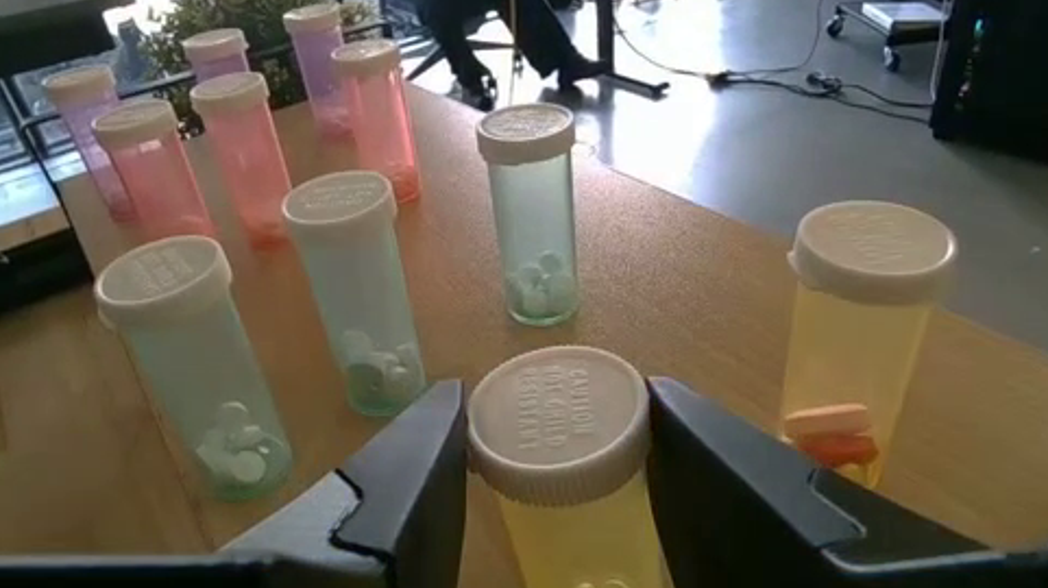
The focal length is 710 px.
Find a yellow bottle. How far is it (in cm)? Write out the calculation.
Pixel: (558, 406)
Endpoints: (506, 521), (649, 507)
Size in pixels = √((649 − 506)² + (521 − 507)²) = 144 px
Actual size ≈ 2.0 cm
Distance = focal length × actual size ÷ size in pixels = 710 × 2.0 ÷ 144 = 9.9 cm
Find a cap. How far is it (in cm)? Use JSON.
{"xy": [166, 282], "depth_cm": 14.2}
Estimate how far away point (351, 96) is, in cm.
26.9
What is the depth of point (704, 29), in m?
3.60
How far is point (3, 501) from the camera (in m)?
0.38
